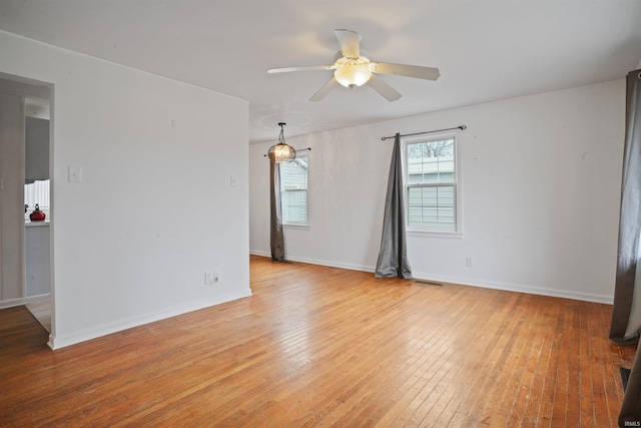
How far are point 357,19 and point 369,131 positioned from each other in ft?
10.9

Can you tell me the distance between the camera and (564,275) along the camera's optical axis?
159 inches

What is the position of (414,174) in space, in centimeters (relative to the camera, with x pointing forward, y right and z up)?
(525, 147, 61)

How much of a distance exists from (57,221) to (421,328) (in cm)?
328

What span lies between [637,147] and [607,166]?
1.07 metres

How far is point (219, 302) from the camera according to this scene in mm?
3928

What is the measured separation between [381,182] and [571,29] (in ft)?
10.6

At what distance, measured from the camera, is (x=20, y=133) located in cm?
390

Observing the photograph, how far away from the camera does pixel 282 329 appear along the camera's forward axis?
3.13 metres

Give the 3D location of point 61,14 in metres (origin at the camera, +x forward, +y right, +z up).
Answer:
(2.29, -1.76, 1.36)

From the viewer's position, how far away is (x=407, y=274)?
511 cm

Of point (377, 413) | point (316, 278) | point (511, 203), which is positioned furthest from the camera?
point (316, 278)

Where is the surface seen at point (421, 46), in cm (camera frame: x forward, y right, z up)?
(279, 84, 139)

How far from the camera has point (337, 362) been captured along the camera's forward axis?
247cm

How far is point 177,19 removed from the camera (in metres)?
2.35

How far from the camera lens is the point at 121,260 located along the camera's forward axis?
3.15 m

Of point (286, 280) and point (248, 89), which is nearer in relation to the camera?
point (248, 89)

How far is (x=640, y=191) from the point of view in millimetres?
2820

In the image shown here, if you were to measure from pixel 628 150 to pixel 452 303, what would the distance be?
217cm

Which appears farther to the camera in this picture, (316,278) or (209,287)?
(316,278)

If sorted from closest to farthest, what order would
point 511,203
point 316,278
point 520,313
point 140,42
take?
point 140,42, point 520,313, point 511,203, point 316,278

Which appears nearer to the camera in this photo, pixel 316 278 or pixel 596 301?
pixel 596 301

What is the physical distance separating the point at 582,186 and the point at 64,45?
211 inches
